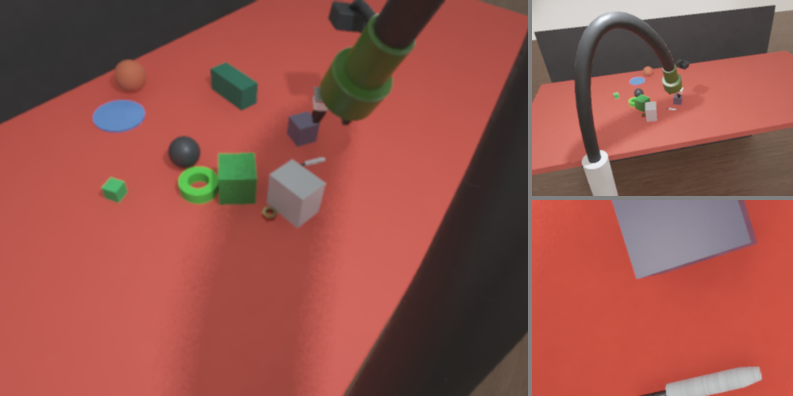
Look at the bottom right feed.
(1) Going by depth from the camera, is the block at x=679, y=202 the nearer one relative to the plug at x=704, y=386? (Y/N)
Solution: Y
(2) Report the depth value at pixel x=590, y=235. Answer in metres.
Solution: around 0.211 m
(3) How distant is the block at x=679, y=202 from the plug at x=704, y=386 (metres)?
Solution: around 0.072 m
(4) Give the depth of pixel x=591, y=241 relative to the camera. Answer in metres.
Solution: around 0.211 m
